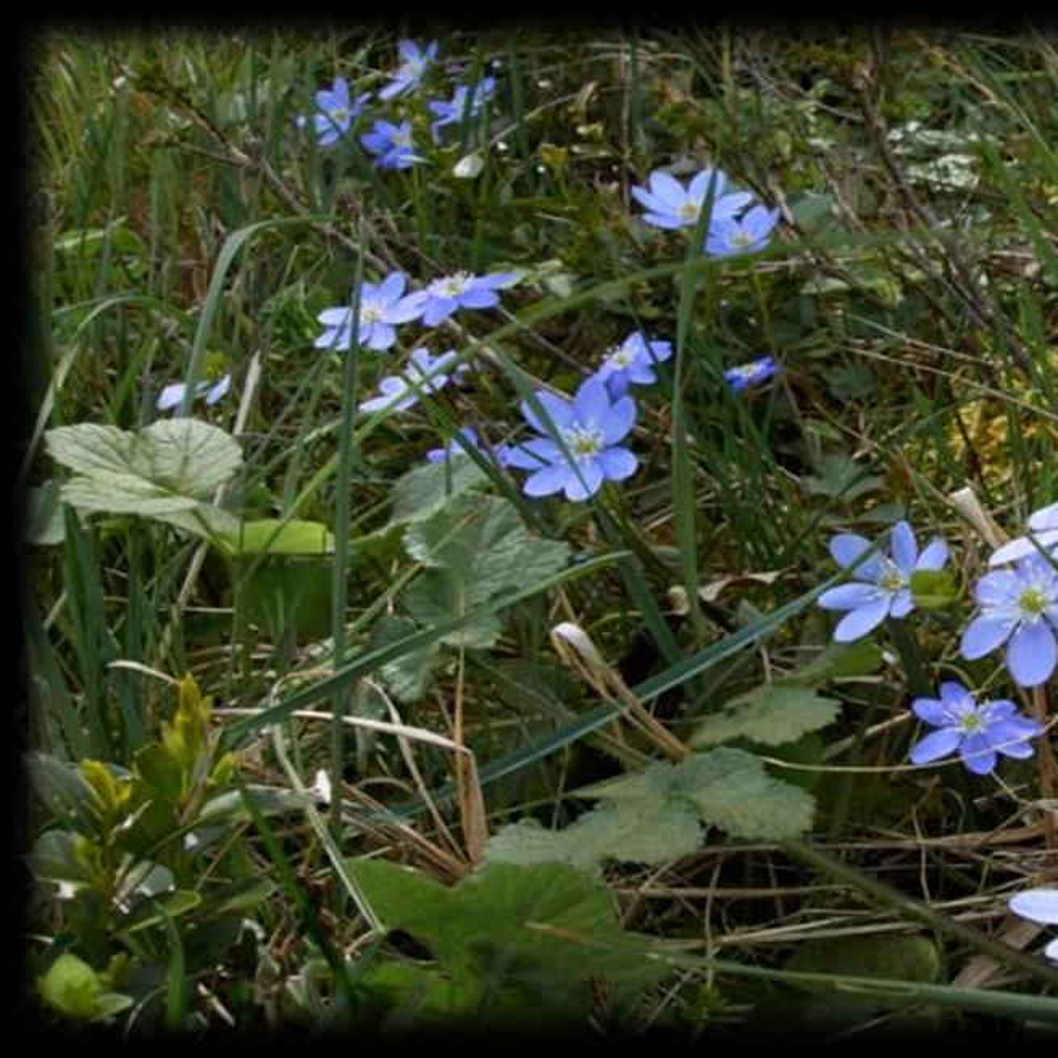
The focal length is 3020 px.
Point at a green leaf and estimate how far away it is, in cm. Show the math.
Pixel: (508, 937)
Endpoints: (357, 884), (652, 981)
Size in pixels = sqrt((652 - 357)^2 + (981 - 884)^2) = 311 px
True size ≈ 4.4 cm
Distance = focal length * true size / size in pixels = 3020 * 4.4 / 311 = 42.7 cm
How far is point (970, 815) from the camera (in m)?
0.487
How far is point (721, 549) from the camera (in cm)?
55.7
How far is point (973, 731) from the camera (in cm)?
47.3
